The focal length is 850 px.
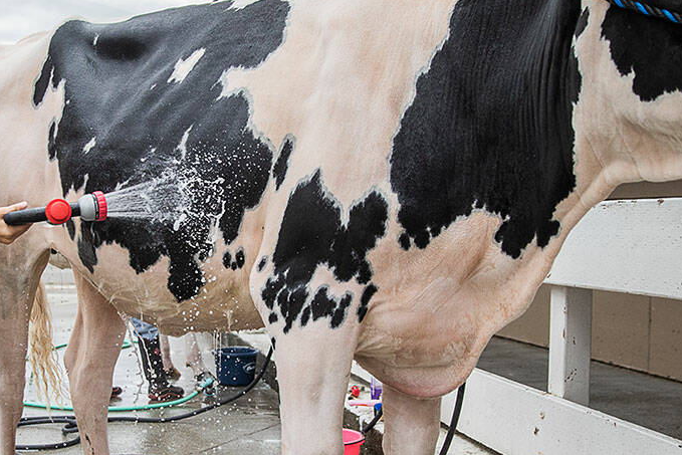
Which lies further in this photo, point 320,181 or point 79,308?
point 79,308

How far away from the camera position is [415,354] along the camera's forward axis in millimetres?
2446

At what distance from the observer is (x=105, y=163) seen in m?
2.81

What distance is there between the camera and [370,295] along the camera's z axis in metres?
2.31

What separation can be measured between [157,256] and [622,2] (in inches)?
60.1

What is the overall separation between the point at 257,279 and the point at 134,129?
29.3 inches

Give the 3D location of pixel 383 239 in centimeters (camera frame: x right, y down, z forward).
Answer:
(11, 3, 229)

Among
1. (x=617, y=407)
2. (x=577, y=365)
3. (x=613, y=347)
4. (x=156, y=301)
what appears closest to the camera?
(x=156, y=301)

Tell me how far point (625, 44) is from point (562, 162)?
13.4 inches

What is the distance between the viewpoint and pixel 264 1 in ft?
9.27

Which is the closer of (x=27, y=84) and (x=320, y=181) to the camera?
(x=320, y=181)

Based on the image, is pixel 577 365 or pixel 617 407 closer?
pixel 577 365

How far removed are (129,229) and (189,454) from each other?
223 cm

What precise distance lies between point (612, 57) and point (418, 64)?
56 cm

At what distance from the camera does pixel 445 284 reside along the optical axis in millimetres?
2338

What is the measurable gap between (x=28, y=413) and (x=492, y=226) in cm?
428

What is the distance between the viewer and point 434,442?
270cm

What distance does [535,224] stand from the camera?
227 cm

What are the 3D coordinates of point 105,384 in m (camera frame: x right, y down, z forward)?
(-0.94, 0.63, 3.36)

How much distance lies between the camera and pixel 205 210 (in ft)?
8.38

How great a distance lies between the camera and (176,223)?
261 cm

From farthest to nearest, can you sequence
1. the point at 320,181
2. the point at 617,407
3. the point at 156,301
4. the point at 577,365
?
the point at 617,407 > the point at 577,365 > the point at 156,301 > the point at 320,181

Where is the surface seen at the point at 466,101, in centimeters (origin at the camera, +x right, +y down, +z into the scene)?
(34, -34, 234)
